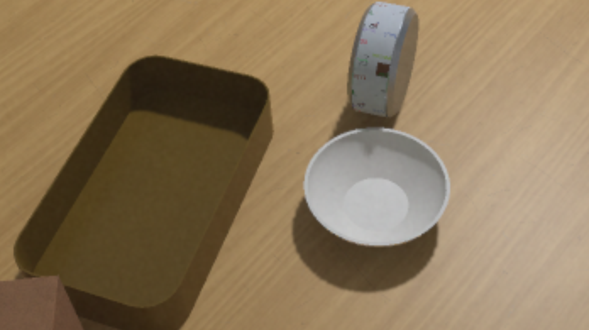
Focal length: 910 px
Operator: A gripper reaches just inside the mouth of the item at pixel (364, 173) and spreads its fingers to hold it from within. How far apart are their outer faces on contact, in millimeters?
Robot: 96 mm.
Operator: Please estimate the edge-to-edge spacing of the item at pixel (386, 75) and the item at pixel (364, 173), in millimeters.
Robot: 14 mm.
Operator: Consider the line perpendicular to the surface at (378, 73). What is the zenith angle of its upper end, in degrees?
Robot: 58 degrees.
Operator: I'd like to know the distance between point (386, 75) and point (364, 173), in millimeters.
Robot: 75 mm.
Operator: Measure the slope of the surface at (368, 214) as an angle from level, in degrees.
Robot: 0 degrees.
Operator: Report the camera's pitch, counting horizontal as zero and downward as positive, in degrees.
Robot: 52 degrees.
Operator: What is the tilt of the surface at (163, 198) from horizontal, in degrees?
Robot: 0 degrees.
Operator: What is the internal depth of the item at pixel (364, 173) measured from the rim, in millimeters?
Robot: 25 mm.
